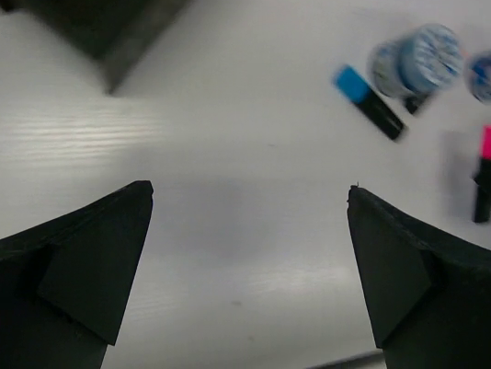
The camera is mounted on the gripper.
The blue-capped marker at pixel [348, 81] appears at a camera distance of 38 cm.
